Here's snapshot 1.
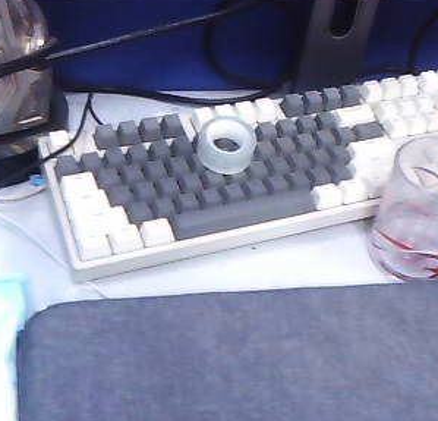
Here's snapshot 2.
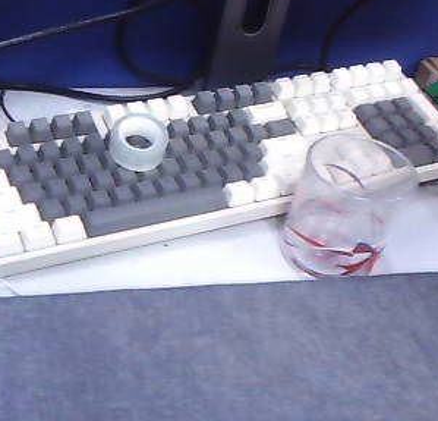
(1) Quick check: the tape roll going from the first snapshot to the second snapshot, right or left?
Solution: left
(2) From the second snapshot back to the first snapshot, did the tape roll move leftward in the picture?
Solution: no
